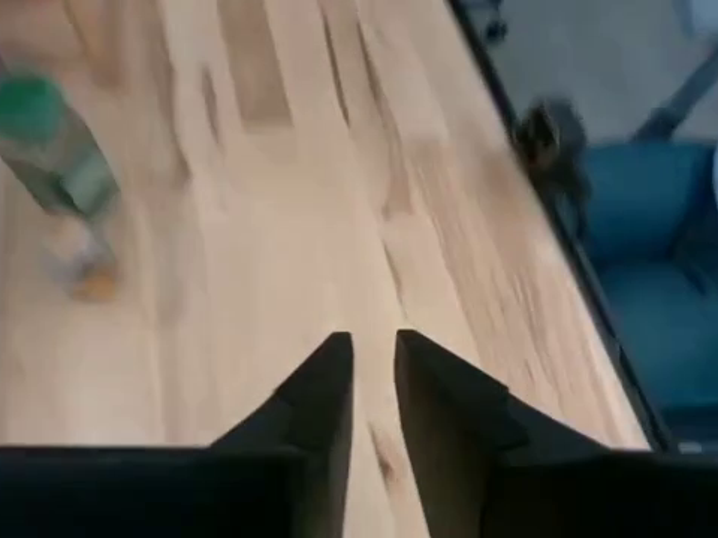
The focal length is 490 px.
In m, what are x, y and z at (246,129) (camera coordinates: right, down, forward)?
(-0.099, -0.122, 0.415)

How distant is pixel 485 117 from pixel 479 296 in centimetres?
18.9

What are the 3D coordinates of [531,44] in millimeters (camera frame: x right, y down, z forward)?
(517, -679, 1509)

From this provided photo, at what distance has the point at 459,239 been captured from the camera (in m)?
0.404

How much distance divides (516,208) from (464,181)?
0.050 meters

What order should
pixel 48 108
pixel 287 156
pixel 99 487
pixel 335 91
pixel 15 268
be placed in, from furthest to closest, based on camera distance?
pixel 335 91 → pixel 287 156 → pixel 15 268 → pixel 48 108 → pixel 99 487

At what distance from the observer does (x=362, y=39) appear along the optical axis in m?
0.491

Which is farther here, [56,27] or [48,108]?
[56,27]

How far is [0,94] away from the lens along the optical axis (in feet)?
0.860

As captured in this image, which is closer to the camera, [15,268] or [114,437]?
[114,437]

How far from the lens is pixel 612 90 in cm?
146.5

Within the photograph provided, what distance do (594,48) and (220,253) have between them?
1581 millimetres

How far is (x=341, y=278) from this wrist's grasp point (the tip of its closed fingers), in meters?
0.259

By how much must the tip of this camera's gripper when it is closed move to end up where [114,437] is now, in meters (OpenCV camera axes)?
(-0.155, 0.086, 0.181)

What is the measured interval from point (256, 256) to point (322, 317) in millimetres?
69

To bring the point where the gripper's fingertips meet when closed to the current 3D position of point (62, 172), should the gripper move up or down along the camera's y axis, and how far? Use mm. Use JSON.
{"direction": "up", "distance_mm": 77}

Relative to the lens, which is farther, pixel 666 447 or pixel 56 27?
pixel 56 27

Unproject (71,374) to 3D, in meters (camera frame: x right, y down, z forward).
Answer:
(-0.190, 0.070, 0.302)

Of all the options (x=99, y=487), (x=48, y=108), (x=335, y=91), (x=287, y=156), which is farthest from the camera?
(x=335, y=91)

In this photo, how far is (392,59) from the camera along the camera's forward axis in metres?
0.484

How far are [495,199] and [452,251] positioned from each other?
2.76 inches

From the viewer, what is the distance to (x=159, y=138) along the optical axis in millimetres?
395

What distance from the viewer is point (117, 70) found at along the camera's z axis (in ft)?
1.374

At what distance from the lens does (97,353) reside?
1.020 ft

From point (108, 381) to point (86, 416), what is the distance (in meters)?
0.025

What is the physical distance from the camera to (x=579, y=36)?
5.107 feet

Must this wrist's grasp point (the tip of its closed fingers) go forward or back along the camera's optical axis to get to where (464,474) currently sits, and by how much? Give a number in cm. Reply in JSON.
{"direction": "back", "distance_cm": 4.3}
